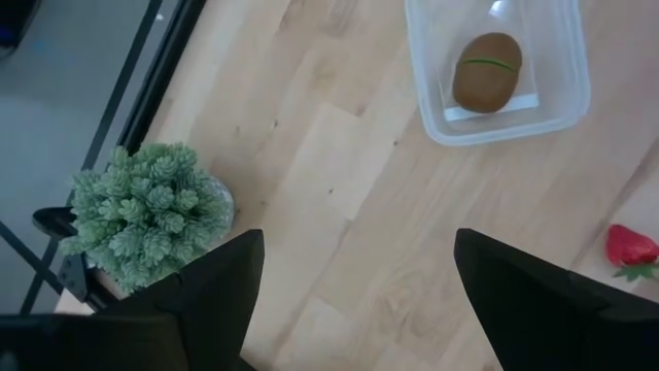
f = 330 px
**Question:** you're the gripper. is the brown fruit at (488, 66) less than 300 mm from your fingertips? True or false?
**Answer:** True.

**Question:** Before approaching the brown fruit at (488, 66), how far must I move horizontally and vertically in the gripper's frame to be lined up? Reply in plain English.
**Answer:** To line the gripper up with the brown fruit at (488, 66) in its own frame, it should move 116 mm to the right and 57 mm up.

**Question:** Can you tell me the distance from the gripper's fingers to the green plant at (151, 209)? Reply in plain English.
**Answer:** Roughly 245 mm.

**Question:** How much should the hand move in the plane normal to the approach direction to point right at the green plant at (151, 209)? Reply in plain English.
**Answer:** It's 168 mm to the left and 61 mm down in the gripper's frame.

